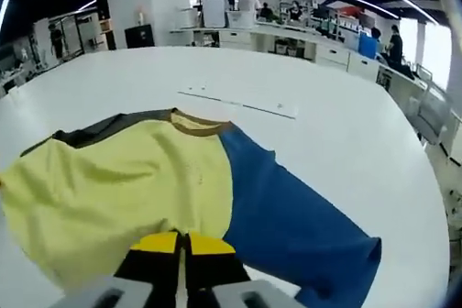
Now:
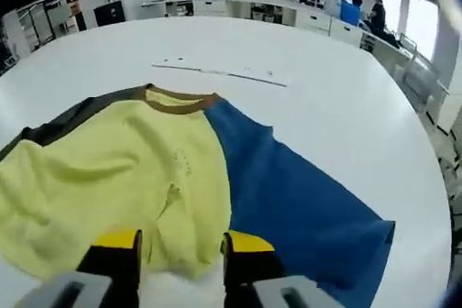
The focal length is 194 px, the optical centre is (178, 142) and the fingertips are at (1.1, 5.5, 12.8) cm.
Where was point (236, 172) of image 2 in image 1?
[240, 189]
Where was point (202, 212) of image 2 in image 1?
[207, 218]
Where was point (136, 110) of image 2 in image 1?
[161, 129]
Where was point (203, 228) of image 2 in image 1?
[205, 231]
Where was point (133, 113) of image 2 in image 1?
[158, 131]
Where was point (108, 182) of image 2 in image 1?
[130, 185]
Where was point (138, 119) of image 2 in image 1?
[162, 136]
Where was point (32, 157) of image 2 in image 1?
[63, 156]
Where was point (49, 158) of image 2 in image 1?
[80, 158]
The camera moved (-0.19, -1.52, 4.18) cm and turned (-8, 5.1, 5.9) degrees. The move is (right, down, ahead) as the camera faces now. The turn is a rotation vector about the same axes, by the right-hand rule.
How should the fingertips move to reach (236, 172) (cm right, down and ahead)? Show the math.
Same point in image 1: (240, 189)
Lens distortion: too large to triangulate
Estimated depth ≈ 19.7 cm
Right of the camera ≈ 6.1 cm
Down from the camera ≈ 3.3 cm
From the fingertips = (right, down, depth) − fingertips = (6.1, 3.3, 19.7) − (1.1, 5.5, 12.8) = (5.0, -2.2, 6.9) cm
Would the fingertips close on that exact spot? no
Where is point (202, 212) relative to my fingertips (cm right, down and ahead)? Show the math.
Same point in image 1: (207, 218)
Lens distortion: small
With the camera's turn undone = (207, 218) rotated by (8, -5.1, -5.9) degrees = (195, 185)
Shift in y = 185 − 212 = -27 px
Pixels from centre = 185 − 142 = 43 px
Depth = (focal length × move down − pixels from centre × move ahead) / shift = (194 × (-1.52) − 43 × 4.18) / (-27) = (-294.88 − 179.74) / (-27) = -474.62 / (-27) = 17.6 cm
Right of the camera ≈ 2.2 cm
Down from the camera ≈ 6.7 cm
From the fingertips = (right, down, depth) − fingertips = (2.2, 6.7, 17.6) − (1.1, 5.5, 12.8) = (1.1, 1.2, 4.8) cm
Would the fingertips close on that exact spot? no
